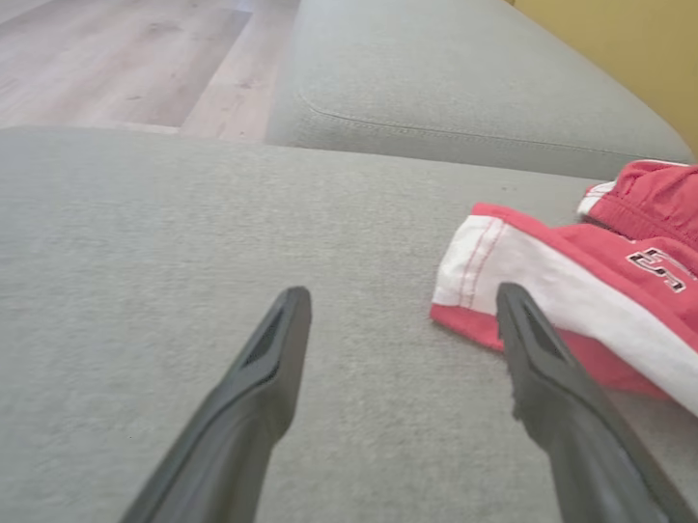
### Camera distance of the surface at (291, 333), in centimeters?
Close to 9.3 centimeters.

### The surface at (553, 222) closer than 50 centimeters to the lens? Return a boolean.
True

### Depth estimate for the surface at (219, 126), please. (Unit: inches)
It's roughly 47.2 inches from the lens.

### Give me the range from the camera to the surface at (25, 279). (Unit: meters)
I'd say 0.220 meters.

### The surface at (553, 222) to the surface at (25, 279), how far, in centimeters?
The distance is about 28.6 centimeters.

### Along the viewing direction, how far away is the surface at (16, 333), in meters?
Its depth is about 0.196 meters.

